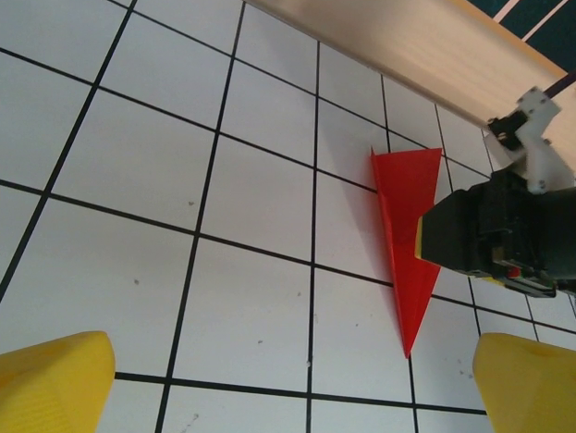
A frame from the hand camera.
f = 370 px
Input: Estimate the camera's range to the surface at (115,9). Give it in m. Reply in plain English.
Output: Approximately 0.322 metres.
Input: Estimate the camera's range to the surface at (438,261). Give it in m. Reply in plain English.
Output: Approximately 0.264 metres.
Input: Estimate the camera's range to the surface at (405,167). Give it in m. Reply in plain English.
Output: Approximately 0.390 metres.
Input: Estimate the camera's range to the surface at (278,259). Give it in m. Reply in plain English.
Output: Approximately 0.294 metres.
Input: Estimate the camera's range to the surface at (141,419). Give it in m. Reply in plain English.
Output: Approximately 0.206 metres.
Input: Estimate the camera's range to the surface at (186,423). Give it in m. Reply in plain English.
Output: Approximately 0.215 metres.
